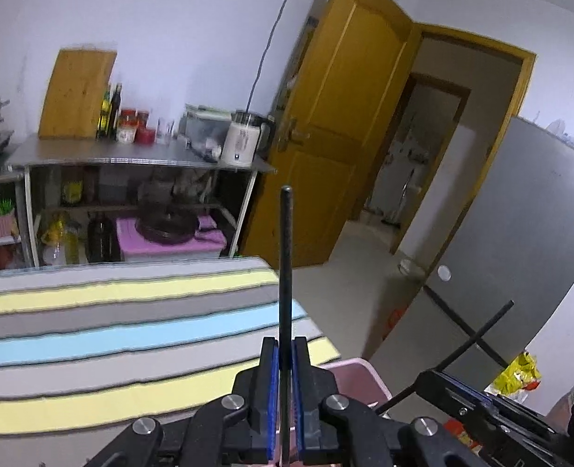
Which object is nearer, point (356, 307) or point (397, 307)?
point (356, 307)

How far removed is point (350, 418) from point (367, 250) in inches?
113.30

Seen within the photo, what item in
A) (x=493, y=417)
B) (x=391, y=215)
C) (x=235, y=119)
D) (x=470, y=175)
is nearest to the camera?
(x=493, y=417)

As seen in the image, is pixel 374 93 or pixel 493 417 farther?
pixel 374 93

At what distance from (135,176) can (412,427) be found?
1541 millimetres

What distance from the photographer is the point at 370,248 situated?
2.92m

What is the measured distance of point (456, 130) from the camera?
7.823ft

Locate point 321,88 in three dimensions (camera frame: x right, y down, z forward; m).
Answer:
(0.177, -0.767, 1.364)

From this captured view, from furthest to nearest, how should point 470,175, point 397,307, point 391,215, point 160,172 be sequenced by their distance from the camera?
point 391,215, point 470,175, point 397,307, point 160,172

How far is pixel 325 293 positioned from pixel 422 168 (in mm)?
2708

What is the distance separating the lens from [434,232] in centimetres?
267.1

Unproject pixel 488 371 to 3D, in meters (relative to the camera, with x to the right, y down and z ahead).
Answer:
(0.753, 0.478, 0.774)

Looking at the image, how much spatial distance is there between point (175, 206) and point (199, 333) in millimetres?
1115

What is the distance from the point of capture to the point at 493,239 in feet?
2.68

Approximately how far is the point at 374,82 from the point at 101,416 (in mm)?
1874

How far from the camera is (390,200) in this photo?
12.291ft

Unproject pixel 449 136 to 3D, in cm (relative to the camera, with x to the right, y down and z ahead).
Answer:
(162.6, -103.6, 245.4)

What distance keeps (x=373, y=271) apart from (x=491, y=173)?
1.74m

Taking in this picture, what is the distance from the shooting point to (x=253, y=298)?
52.9 cm

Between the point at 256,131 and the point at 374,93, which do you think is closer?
the point at 256,131

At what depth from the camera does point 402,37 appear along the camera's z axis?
4.615 ft

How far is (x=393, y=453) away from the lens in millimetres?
59

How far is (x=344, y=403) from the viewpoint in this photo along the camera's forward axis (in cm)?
7.4
